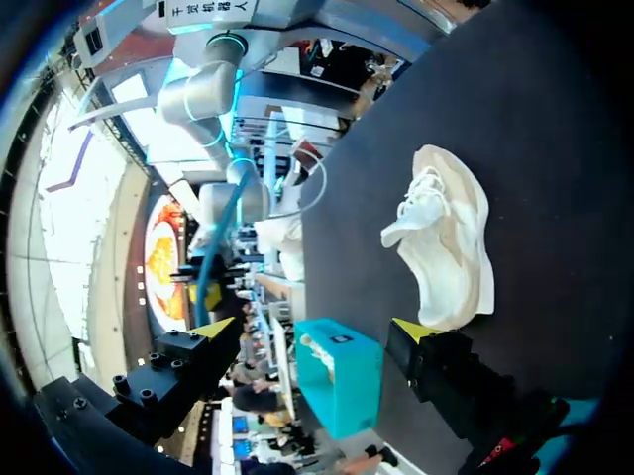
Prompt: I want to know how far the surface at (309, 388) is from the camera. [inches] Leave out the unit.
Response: 27.5

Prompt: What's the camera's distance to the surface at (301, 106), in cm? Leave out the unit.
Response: 172.2

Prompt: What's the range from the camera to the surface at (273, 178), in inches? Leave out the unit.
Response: 90.6

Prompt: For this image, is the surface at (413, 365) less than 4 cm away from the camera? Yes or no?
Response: no

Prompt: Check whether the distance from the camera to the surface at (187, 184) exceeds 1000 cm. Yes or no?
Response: no

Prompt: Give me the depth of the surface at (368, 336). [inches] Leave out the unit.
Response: 21.0

